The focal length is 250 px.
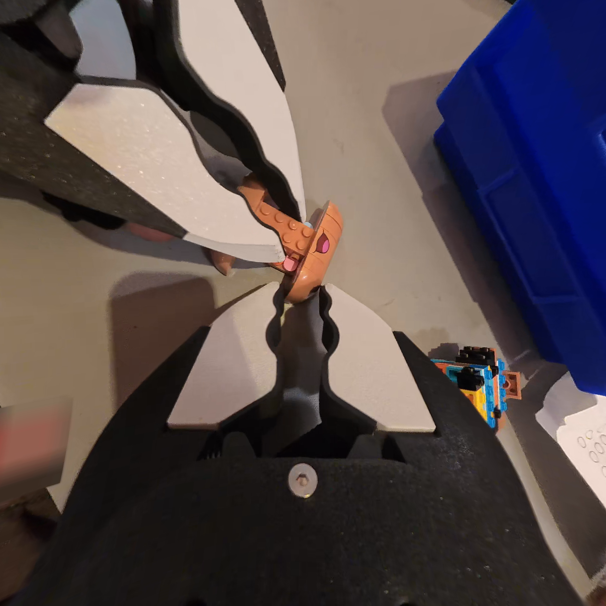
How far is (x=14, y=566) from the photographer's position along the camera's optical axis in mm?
111

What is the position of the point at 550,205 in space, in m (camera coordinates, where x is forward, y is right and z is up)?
(0.132, 0.129, 0.050)

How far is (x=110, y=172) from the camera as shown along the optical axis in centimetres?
7.0

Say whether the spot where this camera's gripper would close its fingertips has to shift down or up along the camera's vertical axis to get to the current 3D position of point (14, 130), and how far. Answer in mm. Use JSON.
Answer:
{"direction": "up", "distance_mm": 30}

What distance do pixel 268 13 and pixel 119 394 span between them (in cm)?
24.6

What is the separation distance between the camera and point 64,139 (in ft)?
0.204

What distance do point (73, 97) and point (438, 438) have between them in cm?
12.1

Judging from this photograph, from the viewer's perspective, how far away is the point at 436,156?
18.7 cm

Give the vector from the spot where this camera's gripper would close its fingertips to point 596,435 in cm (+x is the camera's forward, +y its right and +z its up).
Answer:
(1.5, 18.5, -9.2)

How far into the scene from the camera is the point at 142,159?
74 millimetres

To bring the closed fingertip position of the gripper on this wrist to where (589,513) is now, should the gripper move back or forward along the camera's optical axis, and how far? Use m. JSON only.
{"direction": "forward", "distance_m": 0.039}

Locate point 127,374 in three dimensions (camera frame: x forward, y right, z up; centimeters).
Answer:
(12.5, -8.6, -3.5)

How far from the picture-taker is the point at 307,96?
16.7 centimetres

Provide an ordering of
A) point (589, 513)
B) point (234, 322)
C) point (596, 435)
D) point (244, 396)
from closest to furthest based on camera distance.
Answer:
point (244, 396) → point (234, 322) → point (596, 435) → point (589, 513)

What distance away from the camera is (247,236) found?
0.106m

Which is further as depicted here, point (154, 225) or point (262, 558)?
point (154, 225)

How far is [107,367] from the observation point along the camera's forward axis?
123 mm

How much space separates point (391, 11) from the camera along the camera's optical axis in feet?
0.631

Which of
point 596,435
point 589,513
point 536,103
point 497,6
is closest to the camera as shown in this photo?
point 536,103

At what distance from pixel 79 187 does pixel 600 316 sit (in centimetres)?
22.8

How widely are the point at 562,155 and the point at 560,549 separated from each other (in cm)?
25.0

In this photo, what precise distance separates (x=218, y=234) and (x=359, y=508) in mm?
91

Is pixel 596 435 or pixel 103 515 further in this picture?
pixel 596 435

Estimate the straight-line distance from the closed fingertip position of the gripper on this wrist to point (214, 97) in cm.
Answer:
9.0

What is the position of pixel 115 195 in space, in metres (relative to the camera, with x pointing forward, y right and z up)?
(0.072, -0.053, 0.031)

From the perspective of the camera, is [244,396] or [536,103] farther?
[536,103]

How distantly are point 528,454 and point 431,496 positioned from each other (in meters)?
0.197
